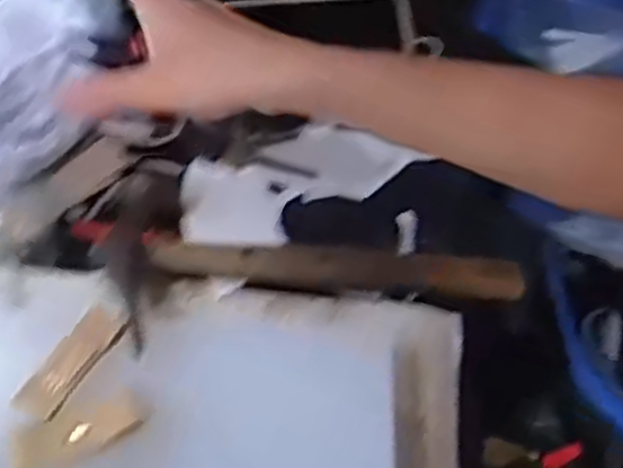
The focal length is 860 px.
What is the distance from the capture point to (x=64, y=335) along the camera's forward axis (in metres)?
0.422

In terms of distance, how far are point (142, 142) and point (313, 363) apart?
210mm

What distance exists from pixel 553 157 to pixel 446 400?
0.133 meters

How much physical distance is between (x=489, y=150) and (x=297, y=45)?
110 millimetres

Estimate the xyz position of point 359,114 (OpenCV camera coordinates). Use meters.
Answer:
(0.025, -0.061, 0.435)

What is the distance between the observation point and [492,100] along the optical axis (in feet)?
1.382

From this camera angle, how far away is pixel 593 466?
2.486 ft

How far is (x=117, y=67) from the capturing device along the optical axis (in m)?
0.463

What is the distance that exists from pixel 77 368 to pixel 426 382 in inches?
6.84

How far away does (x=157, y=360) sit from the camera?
41.0 cm

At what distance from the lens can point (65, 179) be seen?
56.1 cm

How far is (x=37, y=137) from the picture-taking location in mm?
478

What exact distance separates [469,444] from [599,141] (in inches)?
8.80

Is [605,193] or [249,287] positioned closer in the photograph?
[605,193]

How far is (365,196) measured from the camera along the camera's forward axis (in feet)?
1.755

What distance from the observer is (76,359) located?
0.411 m

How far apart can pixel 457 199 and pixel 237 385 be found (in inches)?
8.06

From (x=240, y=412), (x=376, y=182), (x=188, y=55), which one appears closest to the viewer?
(x=240, y=412)

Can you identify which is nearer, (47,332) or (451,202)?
(47,332)

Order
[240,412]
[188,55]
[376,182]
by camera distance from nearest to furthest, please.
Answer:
1. [240,412]
2. [188,55]
3. [376,182]

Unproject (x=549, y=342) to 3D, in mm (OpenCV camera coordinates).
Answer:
(155, 70, 559)

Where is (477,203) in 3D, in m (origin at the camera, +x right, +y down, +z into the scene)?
(0.105, -0.019, 0.544)
